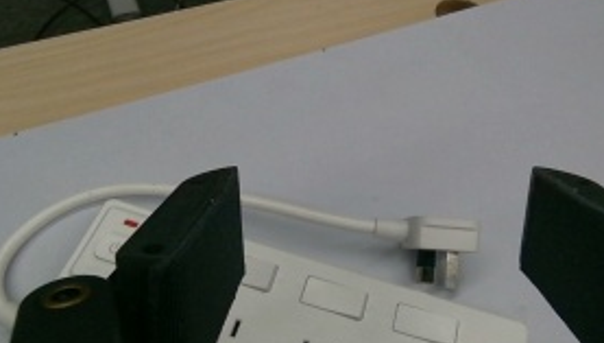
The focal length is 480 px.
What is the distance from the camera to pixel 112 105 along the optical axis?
338 mm

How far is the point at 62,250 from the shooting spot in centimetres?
25.4

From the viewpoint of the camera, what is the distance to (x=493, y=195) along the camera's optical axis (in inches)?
10.98

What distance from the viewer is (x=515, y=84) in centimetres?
33.4

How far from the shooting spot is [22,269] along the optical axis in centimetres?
24.7

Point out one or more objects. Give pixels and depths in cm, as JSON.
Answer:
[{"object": "white plug", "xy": [441, 247], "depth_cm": 22.6}]

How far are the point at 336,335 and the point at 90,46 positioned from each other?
0.284m

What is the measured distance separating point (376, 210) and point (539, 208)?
6.88 inches

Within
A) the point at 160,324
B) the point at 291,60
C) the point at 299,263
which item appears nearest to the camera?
the point at 160,324

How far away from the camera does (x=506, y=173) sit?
11.37 inches

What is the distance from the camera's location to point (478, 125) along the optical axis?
311mm

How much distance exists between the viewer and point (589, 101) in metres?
0.327

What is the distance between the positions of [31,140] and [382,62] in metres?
0.228

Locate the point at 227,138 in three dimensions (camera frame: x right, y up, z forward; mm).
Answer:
(-44, 20, 299)

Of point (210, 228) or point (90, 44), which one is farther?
point (90, 44)

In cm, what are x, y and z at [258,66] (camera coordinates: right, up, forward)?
(-3.1, 7.8, 36.4)

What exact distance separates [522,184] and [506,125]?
48 mm

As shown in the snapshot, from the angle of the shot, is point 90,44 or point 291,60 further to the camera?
point 90,44
